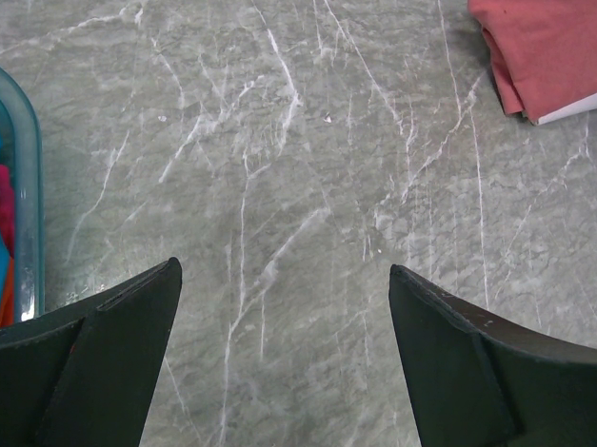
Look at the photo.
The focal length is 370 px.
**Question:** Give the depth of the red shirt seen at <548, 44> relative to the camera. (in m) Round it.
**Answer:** About 0.47 metres

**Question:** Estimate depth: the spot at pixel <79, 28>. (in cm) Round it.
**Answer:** About 36 centimetres

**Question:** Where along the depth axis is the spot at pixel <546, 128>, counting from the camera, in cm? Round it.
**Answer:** About 55 centimetres

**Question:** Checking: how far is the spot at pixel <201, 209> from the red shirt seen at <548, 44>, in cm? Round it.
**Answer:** About 47 centimetres

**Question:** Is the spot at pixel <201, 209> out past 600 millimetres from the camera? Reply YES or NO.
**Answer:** NO

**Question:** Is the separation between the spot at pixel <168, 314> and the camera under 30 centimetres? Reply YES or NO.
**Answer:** YES

